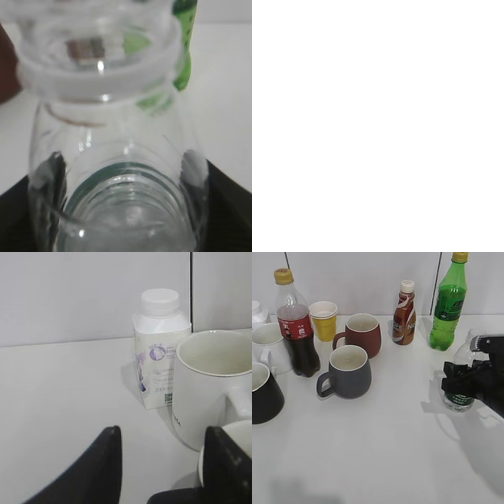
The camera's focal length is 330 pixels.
Comparing the point at (113, 497) with the point at (124, 435), the nearer to the camera is the point at (113, 497).
From the camera's viewpoint, the closer of the point at (15, 358) and the point at (51, 418) is the point at (51, 418).
The point at (55, 394) has a depth from the camera of 40.5 cm.
From the lens, the point at (51, 340) is about 52.4 cm away.
In the real scene, the point at (55, 394) and the point at (15, 358) are separated by 12.4 cm, point to point.
